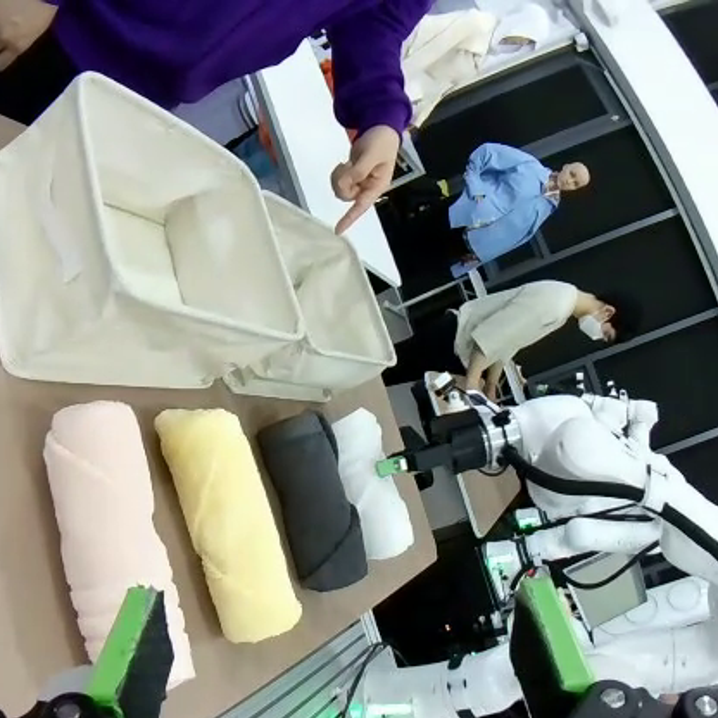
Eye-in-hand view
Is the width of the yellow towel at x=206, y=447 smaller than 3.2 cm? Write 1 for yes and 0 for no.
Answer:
0
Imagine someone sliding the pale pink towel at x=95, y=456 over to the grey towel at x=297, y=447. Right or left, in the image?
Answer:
Right.
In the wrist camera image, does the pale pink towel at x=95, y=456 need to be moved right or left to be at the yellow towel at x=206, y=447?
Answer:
Right.
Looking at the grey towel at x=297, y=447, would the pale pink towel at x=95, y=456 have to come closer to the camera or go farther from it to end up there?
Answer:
Farther.
